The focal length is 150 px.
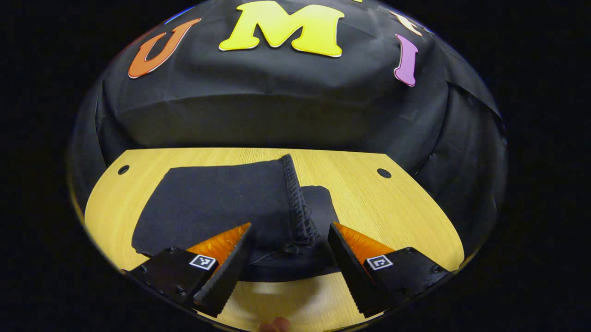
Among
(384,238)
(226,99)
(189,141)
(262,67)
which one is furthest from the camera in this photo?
(189,141)

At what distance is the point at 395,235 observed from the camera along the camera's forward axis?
0.694 ft

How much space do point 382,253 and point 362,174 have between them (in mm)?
348

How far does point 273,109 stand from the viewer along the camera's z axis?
1.272 feet

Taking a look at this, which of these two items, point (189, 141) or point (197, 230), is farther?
point (189, 141)

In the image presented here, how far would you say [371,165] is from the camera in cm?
45.8

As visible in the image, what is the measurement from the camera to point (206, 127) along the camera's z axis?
378 mm

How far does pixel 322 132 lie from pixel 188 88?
455 mm

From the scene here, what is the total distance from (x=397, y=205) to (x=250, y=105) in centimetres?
49.1

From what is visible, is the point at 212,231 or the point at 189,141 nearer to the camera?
the point at 212,231

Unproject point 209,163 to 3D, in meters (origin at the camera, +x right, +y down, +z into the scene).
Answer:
(-0.216, -0.017, 0.335)

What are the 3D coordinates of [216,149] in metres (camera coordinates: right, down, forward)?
(-0.239, -0.073, 0.408)

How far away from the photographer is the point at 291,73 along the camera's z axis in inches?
12.60

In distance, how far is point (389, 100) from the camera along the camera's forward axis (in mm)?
397

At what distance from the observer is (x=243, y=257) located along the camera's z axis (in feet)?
0.329

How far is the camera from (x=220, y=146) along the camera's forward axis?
0.432 meters

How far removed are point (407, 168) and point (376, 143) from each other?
15.17 inches

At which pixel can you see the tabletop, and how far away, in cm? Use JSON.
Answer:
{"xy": [392, 203], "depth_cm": 29.8}
